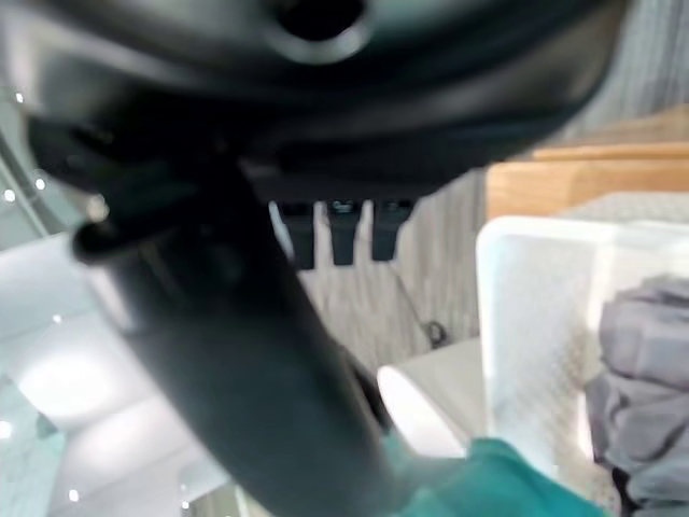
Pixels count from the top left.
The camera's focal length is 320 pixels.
Of the spot at pixel [291, 347] and the spot at pixel [642, 276], which lies nearer to the camera? Answer: The spot at pixel [291, 347]
Let me check the distance from the spot at pixel [642, 276] to the spot at pixel [327, 176]. In centimetres, please. Answer: About 31 cm
camera to the spot at pixel [212, 337] distance pls
In centimetres, please. Answer: About 6 cm
Looking at this photo, is the spot at pixel [327, 176] farther from the camera than the spot at pixel [391, 233]? Answer yes or no. Answer: No
how far between the spot at pixel [579, 367] and the spot at pixel [264, 194]
In centimetres, please. Answer: About 38 cm
How far are the spot at pixel [212, 337] and the spot at pixel [391, 233] from each other in centimetres? Answer: About 13 cm
closest to cam between the spot at pixel [579, 367] and the spot at pixel [264, 194]? Answer: The spot at pixel [264, 194]
